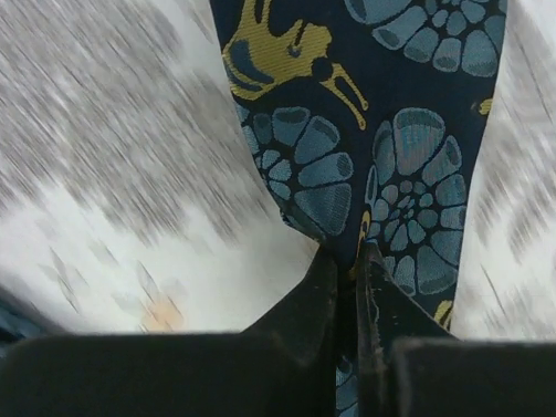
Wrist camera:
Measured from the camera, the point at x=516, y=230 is 5.7in away.
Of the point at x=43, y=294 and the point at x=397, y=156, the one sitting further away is the point at x=43, y=294.
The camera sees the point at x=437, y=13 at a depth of 4.8in.
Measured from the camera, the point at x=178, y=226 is 6.4in away.
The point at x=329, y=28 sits 4.8in from the camera.
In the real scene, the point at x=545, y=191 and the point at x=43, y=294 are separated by 6.8in, point to point.
